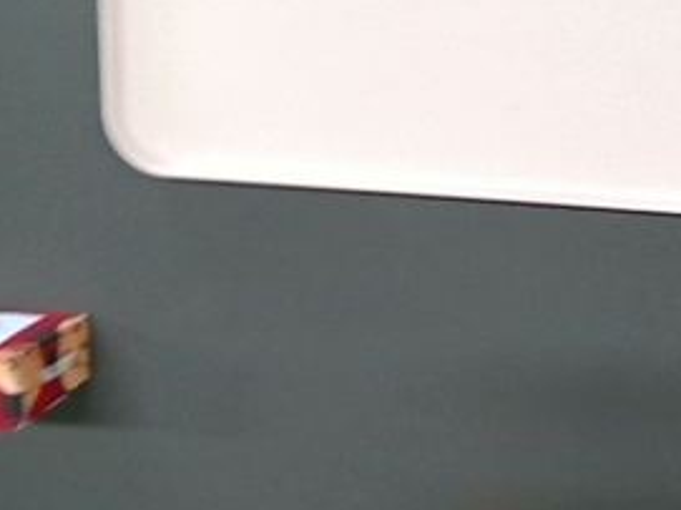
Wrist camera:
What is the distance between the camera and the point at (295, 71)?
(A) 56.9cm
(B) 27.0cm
A
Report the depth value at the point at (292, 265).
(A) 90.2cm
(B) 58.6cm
B
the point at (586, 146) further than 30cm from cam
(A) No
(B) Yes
B
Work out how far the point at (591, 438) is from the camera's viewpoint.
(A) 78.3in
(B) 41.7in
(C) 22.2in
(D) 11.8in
C
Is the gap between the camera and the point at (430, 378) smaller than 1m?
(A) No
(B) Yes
B
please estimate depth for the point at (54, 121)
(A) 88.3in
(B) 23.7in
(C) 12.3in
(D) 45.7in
B
